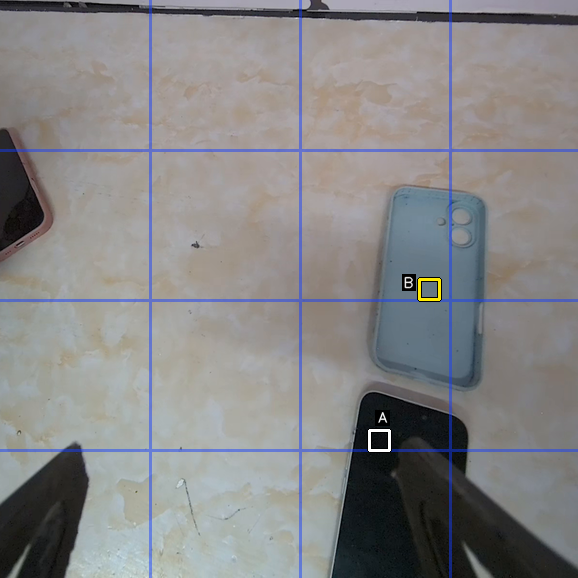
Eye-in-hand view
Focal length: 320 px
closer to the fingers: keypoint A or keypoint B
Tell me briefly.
closer: keypoint A
